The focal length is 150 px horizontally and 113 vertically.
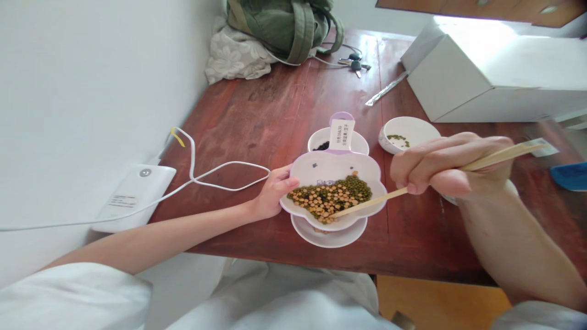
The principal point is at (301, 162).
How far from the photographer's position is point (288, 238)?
26.3 centimetres

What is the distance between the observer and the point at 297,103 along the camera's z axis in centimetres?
39.1

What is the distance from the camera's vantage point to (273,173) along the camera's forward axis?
22.4 cm

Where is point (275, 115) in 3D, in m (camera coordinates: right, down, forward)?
(-0.066, -0.157, 0.369)

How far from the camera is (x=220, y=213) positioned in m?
0.224

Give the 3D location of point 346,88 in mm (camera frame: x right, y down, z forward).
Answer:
(133, -289, 425)

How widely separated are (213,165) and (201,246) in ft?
0.637

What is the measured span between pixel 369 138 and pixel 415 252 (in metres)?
0.315

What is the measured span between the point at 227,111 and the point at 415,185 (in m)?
0.421

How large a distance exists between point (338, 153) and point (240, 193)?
21.6cm

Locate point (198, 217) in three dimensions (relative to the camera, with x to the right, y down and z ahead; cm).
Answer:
(-15.5, 11.0, 21.9)

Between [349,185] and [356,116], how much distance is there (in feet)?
0.912

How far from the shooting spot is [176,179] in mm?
294

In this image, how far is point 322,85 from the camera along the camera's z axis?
0.427m

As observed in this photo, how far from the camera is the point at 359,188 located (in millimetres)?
226

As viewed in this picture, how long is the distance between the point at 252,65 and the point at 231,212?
49.5cm

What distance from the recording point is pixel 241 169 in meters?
0.306

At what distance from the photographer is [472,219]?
19.1cm
